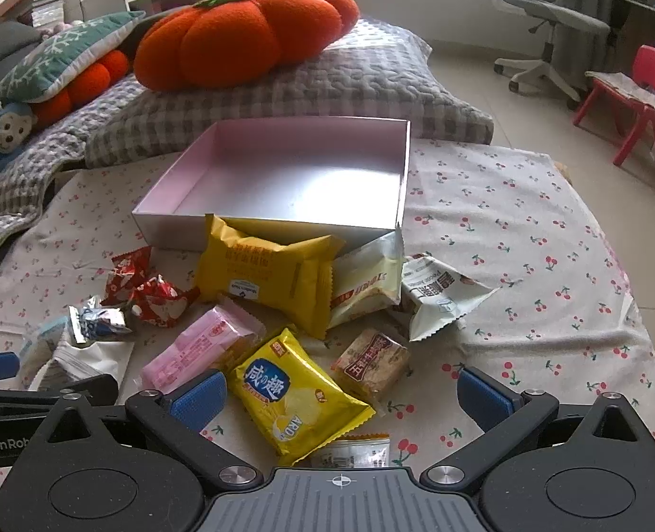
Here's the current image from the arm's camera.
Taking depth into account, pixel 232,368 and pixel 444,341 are 15.1 cm apart.
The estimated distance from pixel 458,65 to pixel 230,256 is 199.2 cm.
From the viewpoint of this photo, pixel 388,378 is 20.8 cm away.
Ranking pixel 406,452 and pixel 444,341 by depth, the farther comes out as pixel 444,341.
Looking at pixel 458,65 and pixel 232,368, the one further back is pixel 458,65.
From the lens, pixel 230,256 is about 25.4 cm away.
